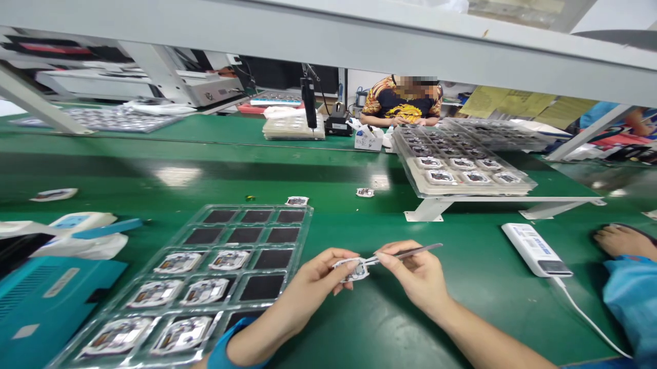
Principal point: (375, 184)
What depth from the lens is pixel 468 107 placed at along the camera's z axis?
55.9cm

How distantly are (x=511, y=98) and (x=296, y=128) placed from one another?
81.6cm

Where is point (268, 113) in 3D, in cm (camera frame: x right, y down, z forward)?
(-51.3, -45.2, 78.0)

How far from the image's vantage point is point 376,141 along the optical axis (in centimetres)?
66.0

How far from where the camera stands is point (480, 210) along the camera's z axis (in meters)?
0.482

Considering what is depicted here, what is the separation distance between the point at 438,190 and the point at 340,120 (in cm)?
64.0

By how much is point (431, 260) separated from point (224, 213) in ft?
1.496

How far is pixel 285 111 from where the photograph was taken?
32.34 inches

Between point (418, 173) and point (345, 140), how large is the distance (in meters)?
0.550

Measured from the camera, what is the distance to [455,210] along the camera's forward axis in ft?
1.538

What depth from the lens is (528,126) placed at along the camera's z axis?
754 millimetres

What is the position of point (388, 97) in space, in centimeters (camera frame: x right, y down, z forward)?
(7.9, -71.8, 100.6)

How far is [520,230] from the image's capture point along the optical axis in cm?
40.1

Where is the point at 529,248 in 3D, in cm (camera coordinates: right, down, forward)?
(34.6, 19.3, 36.5)

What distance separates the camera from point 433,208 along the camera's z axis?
1.158 ft

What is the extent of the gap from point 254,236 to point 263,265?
0.085 m

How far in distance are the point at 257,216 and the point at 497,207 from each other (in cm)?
64.5

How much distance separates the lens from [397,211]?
435mm
